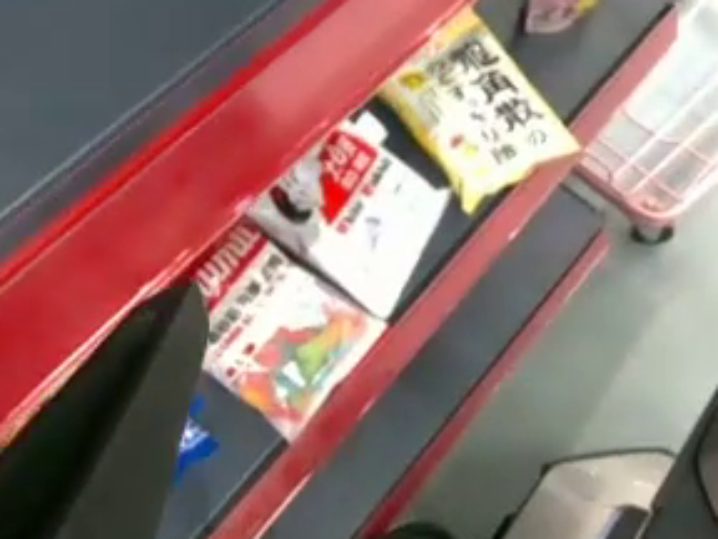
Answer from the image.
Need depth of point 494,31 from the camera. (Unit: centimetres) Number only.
83.2
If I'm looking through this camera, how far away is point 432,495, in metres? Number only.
1.195
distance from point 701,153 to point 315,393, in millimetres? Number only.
1119
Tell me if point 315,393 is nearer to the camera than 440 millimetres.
No
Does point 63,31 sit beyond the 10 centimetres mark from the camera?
Yes
